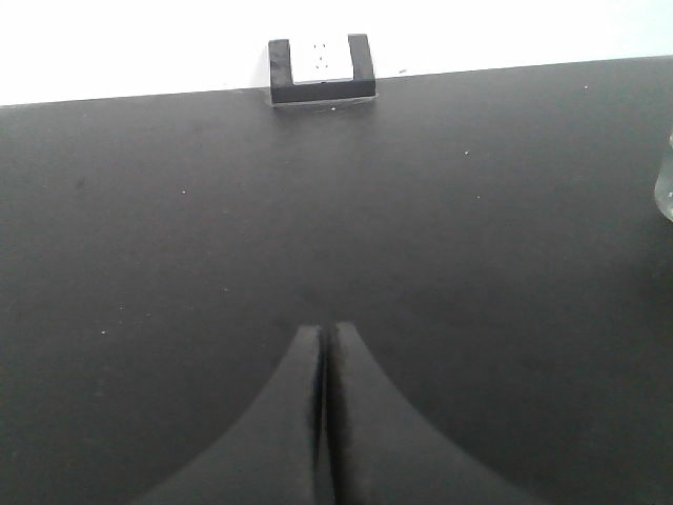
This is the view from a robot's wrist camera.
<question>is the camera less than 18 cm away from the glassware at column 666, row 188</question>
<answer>no</answer>
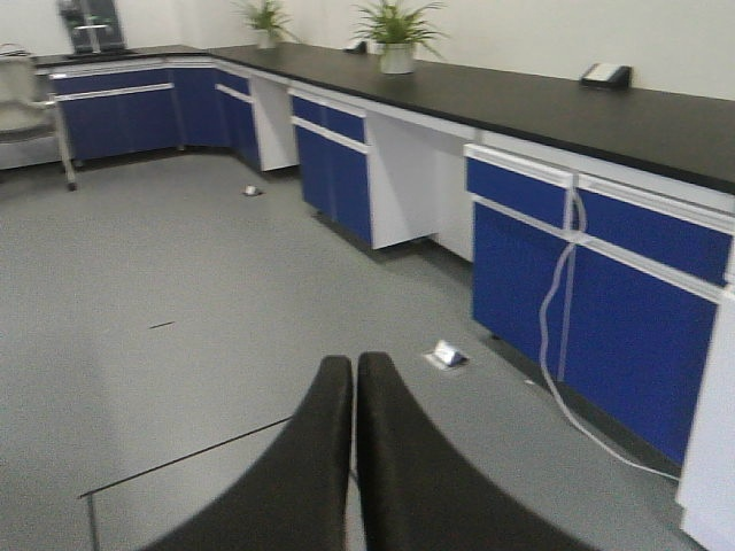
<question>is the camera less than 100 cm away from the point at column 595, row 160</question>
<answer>no</answer>
